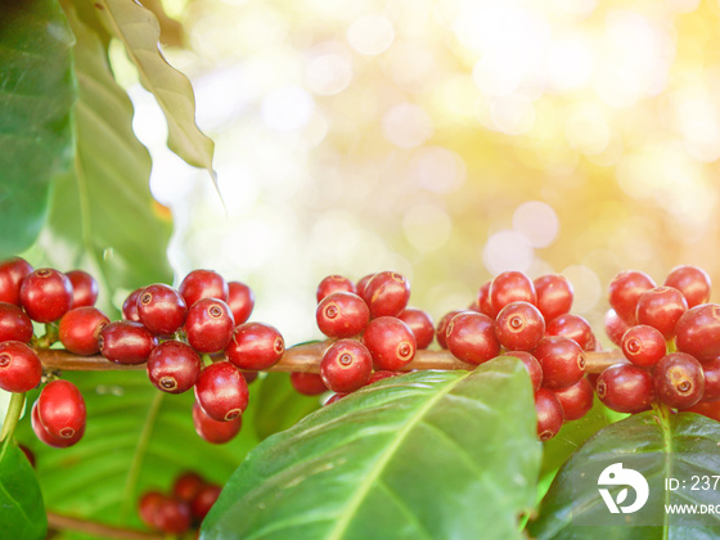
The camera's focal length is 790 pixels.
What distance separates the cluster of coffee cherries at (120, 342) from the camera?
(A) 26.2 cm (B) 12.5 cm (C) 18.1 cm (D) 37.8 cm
(C) 18.1 cm
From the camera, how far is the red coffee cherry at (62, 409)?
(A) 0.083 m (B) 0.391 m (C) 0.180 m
(C) 0.180 m
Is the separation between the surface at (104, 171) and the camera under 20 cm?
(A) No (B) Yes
(A) No
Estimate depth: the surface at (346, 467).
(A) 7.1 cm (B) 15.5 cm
(B) 15.5 cm
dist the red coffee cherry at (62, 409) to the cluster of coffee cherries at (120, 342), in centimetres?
2.0 cm
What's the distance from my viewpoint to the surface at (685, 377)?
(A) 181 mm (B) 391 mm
(A) 181 mm
